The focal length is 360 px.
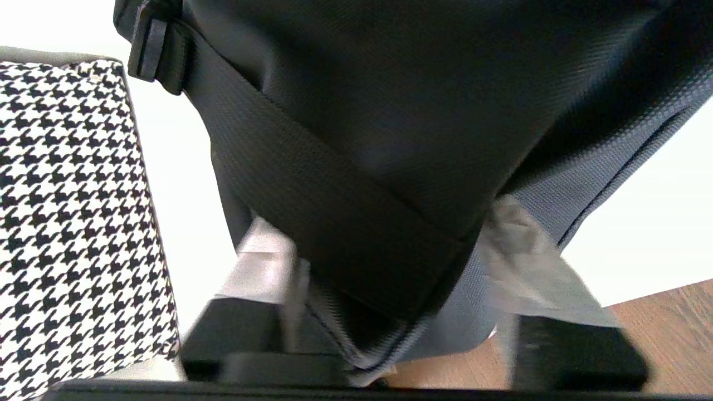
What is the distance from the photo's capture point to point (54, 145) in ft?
1.247

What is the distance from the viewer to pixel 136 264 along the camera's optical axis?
412 millimetres

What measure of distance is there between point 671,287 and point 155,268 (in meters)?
0.653

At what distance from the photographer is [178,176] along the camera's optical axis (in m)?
0.402

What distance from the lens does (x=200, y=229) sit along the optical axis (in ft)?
1.245

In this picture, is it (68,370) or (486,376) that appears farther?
(486,376)

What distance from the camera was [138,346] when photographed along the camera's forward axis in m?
0.399

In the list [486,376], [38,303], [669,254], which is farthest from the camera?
[486,376]

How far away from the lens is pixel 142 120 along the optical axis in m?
0.444

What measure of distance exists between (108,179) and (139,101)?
10.5 centimetres

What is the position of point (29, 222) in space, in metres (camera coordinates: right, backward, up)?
(-0.324, -0.351, -0.022)

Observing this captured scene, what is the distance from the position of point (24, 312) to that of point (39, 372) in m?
0.058

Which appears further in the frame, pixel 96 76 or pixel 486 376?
pixel 486 376

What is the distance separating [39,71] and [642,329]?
0.869 m

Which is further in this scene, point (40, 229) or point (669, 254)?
point (669, 254)

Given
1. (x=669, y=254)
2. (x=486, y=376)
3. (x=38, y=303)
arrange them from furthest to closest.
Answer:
1. (x=486, y=376)
2. (x=669, y=254)
3. (x=38, y=303)

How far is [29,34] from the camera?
13.92 inches

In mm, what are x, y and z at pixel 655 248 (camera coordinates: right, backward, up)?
(395, -470, -64)

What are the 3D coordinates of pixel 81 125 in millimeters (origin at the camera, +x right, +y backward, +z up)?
(-312, -401, 84)

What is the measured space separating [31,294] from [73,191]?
10.9 cm

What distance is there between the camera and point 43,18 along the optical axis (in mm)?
345

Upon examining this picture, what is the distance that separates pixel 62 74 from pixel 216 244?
0.264 metres

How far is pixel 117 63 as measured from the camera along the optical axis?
43.1 cm
